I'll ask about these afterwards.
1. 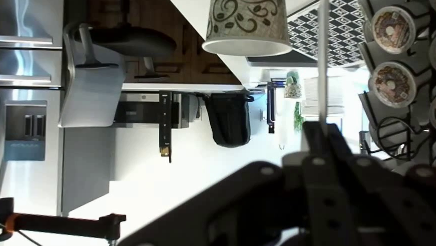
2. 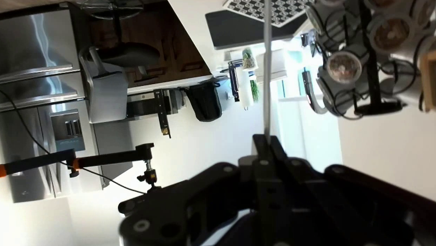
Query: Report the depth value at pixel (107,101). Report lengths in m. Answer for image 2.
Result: Somewhere near 2.3 m.
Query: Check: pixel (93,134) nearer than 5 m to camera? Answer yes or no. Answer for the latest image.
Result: Yes
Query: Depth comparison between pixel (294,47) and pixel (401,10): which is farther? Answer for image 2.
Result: The more distant is pixel (294,47).
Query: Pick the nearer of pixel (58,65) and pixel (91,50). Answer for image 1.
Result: Closer: pixel (91,50)
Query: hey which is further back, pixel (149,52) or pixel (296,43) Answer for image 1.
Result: It would be pixel (149,52).
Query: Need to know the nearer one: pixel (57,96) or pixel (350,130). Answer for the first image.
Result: Pixel (350,130) is the nearer one.
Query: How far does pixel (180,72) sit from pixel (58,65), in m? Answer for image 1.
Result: Somewhere around 0.9 m.
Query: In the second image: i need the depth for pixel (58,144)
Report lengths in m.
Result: Pixel (58,144) sits about 2.7 m away.
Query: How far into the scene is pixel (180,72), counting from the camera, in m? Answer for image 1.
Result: The depth is 2.9 m.
